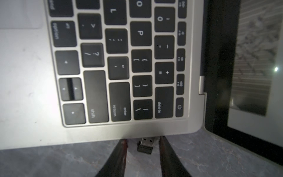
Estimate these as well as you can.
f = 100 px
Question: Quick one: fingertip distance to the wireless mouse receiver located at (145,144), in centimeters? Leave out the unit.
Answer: 0.5

